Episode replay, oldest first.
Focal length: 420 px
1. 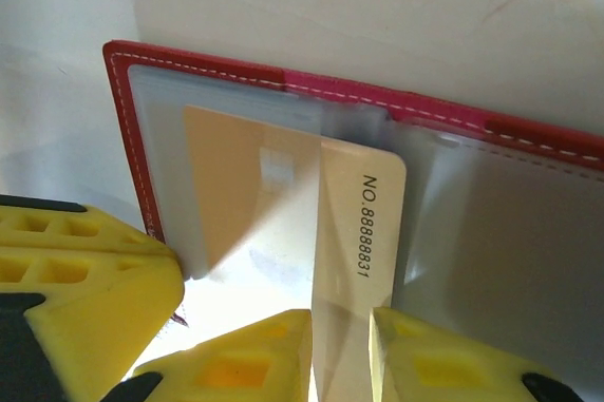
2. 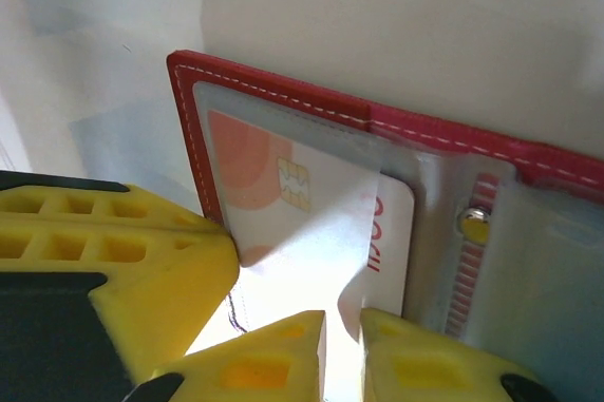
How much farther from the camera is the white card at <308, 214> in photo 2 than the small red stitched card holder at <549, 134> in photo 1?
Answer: 23 millimeters
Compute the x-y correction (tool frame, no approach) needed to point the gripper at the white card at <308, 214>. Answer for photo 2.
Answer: left 7 millimeters, up 26 millimeters
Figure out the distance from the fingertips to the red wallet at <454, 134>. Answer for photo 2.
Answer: 53 millimeters
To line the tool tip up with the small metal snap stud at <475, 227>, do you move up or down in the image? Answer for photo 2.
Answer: up
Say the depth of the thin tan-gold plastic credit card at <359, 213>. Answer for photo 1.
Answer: 82 millimeters
